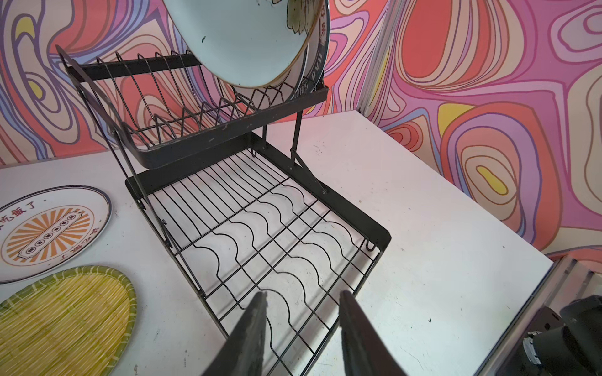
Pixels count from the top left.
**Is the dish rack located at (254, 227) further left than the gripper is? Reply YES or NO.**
YES.

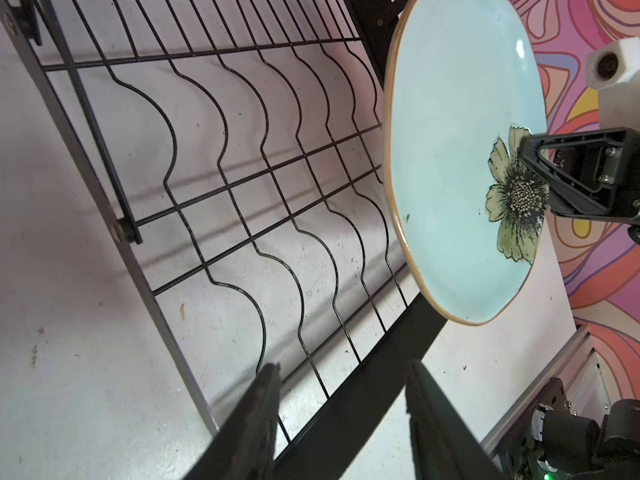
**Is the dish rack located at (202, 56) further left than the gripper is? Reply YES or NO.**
YES.

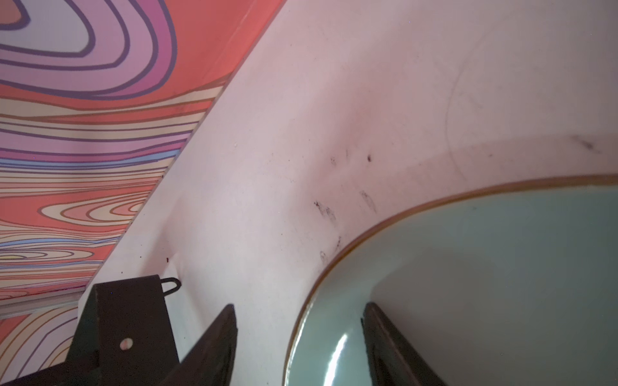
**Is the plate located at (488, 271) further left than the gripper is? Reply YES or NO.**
NO.

